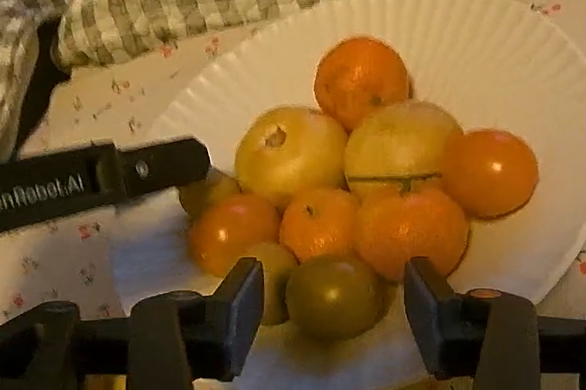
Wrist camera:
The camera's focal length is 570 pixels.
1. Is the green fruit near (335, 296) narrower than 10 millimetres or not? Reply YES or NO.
NO.
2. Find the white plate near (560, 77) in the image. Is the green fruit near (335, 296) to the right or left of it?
left
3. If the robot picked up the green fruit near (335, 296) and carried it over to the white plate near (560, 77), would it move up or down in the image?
up
